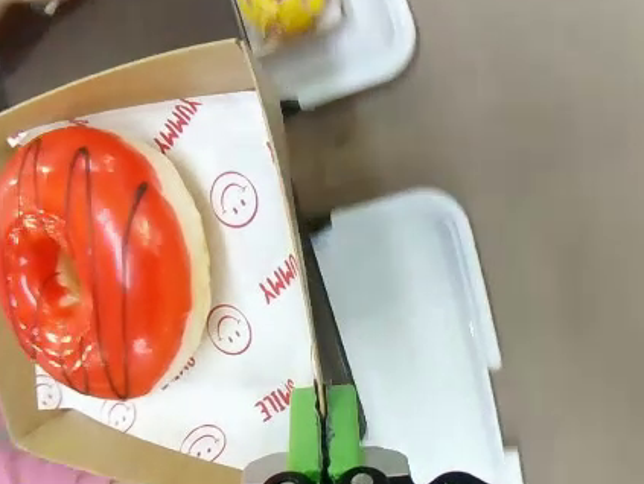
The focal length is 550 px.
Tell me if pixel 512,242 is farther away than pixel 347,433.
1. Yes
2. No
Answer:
1
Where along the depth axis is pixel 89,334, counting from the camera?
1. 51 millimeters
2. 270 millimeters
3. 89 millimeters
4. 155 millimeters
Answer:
4
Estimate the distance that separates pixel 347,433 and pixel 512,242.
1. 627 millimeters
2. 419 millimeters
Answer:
2
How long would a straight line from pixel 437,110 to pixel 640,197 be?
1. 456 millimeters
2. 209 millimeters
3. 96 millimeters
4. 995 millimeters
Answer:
2
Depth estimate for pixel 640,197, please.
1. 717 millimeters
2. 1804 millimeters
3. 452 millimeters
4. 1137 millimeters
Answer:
3
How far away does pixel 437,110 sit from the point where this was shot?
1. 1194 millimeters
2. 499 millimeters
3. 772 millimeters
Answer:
2
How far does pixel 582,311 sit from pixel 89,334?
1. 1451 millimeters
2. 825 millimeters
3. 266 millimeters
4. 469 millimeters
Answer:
4
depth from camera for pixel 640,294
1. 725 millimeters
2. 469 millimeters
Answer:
2
